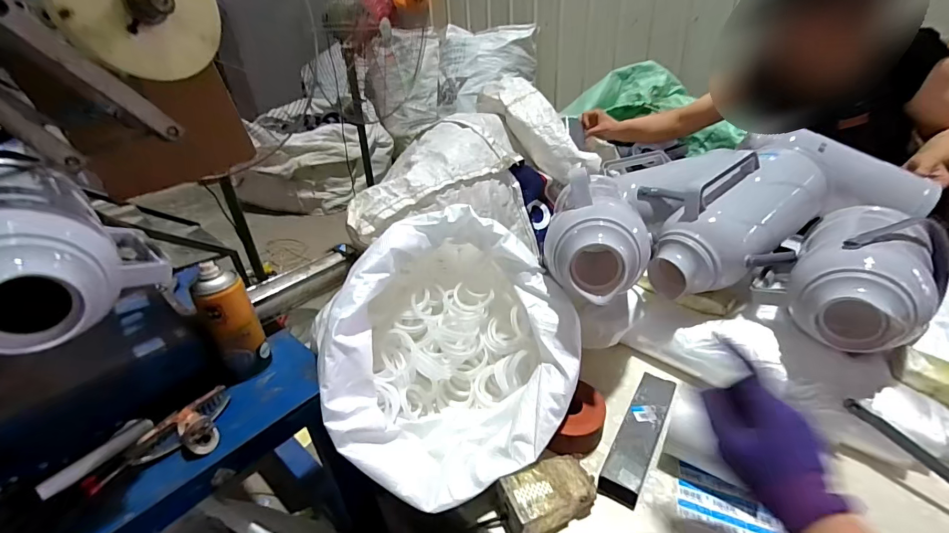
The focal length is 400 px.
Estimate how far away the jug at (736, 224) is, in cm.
66.0
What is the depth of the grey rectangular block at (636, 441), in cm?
55.2
